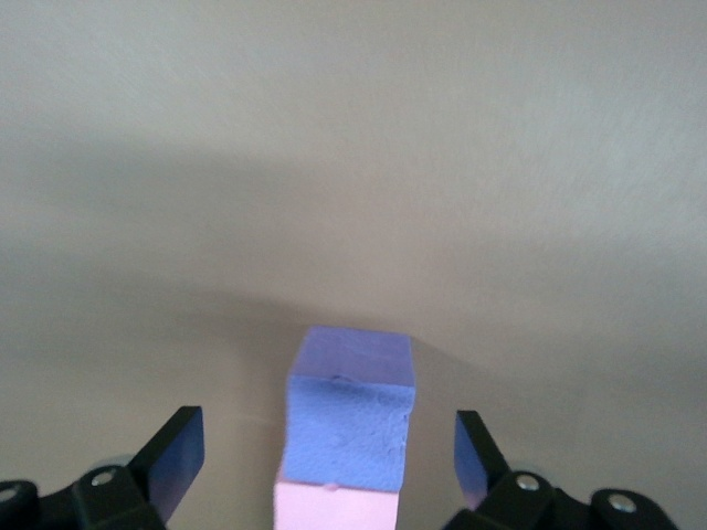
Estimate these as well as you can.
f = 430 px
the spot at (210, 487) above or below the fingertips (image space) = below
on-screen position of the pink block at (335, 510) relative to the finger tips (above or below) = below
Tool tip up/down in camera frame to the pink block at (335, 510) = down
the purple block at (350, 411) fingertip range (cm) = 2
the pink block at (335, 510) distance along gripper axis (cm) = 3
